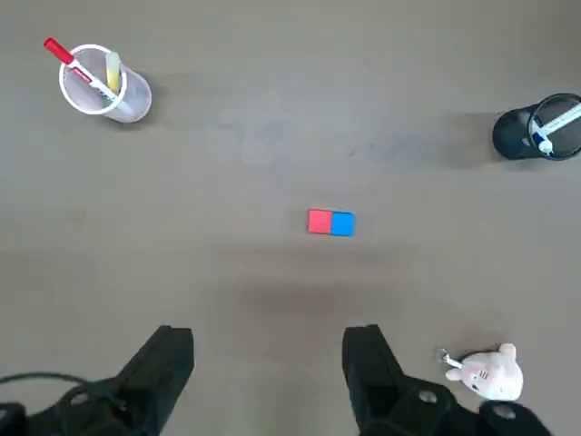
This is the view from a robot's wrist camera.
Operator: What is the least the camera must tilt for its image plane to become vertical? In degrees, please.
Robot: ~84°.
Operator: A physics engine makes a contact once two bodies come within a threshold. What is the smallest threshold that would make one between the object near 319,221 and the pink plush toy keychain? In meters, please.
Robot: ~0.295 meters.
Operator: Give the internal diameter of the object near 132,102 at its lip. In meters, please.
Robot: ~0.079 meters.
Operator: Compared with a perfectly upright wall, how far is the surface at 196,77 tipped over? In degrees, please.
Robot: ~90°.
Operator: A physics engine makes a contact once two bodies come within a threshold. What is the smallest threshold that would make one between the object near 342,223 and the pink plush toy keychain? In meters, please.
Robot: ~0.270 meters.
